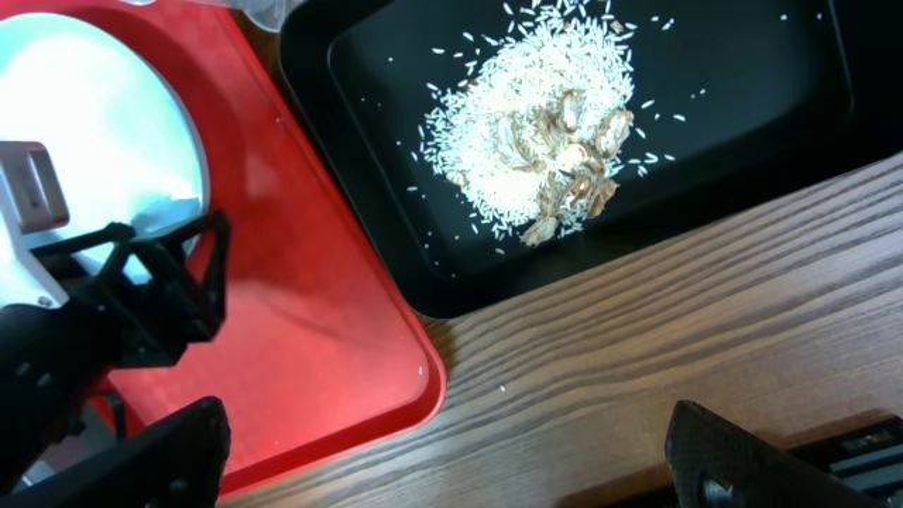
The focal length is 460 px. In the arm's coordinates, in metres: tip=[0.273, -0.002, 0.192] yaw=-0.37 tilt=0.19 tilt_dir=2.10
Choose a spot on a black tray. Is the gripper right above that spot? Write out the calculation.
Black tray: pixel (795, 119)
Spot straight below the gripper: (497, 211)
Gap right in the image ≈ 0.155 m
Gap up in the image ≈ 0.056 m
Image right, in the arm's axes = (cos(yaw), sin(yaw)) = (cos(-0.37), sin(-0.37)) = (0.932, -0.362)
Image up, in the arm's axes = (-sin(yaw), cos(yaw)) = (0.362, 0.932)
Move = gap right * image right + gap up * image up = 0.155 * (0.932, -0.362) + 0.056 * (0.362, 0.932) = (0.165, -0.004) m
Goal = tip + move = (0.273, -0.002) + (0.165, -0.004) = (0.438, -0.006) m
Length of the move = sqrt(0.165^2 + (-0.004)^2) = 0.165 m
Lined up (within 0.02 m)? 0.165 >= 0.02, so no
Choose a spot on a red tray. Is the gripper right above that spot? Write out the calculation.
Red tray: pixel (320, 367)
Spot straight below the gripper: (497, 211)
Gap right in the image ≈ -0.129 m
Gap up in the image ≈ -0.126 m
Image right, in the arm's axes = (cos(yaw), sin(yaw)) = (cos(-0.37), sin(-0.37)) = (0.932, -0.362)
Image up, in the arm's axes = (-sin(yaw), cos(yaw)) = (0.362, 0.932)
Move = gap right * image right + gap up * image up = -0.129 * (0.932, -0.362) + (-0.126) * (0.362, 0.932) = (-0.166, -0.071) m
Goal = tip + move = (0.273, -0.002) + (-0.166, -0.071) = (0.107, -0.073) m
Length of the move = sqrt((-0.166)^2 + (-0.071)^2) = 0.181 m
Lined up (within 0.02 m)? 0.181 >= 0.02, so no
